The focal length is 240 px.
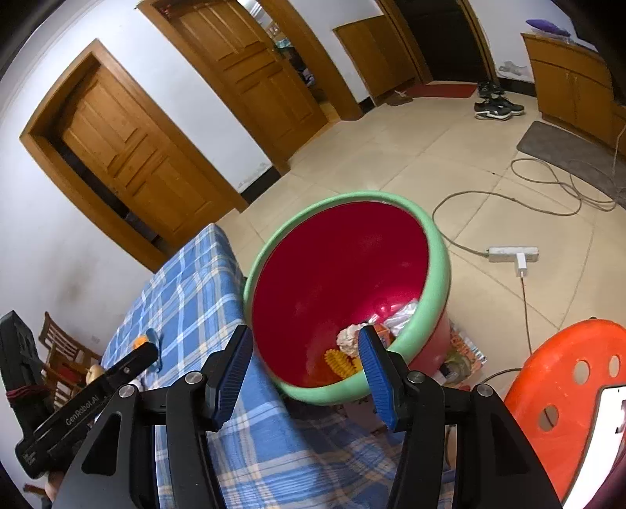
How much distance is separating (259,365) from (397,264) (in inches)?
9.84

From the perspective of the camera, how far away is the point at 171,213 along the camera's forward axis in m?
1.911

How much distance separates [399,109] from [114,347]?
229.5cm

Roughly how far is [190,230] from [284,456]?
2.263m

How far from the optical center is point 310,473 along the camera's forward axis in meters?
0.120

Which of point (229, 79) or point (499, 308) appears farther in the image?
point (229, 79)

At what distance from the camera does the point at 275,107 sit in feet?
5.953

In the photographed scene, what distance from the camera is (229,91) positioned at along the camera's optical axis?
134.2 cm

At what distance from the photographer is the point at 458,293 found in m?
0.637

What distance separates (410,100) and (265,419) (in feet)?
7.720

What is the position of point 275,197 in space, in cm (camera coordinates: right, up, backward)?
(-23.3, 50.8, -169.8)

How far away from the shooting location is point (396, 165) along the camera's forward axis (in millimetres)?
1179

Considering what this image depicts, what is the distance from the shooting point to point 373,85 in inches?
67.79

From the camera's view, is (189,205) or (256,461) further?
(189,205)

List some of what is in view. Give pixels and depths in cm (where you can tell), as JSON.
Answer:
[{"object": "yellow foam net", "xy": [339, 362]}, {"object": "orange plastic stool", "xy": [567, 392]}, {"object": "blue plaid bed", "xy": [184, 282], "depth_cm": 36.6}]

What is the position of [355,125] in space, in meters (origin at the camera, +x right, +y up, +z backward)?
(0.408, 1.230, -1.805)

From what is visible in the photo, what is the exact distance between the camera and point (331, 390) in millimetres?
164
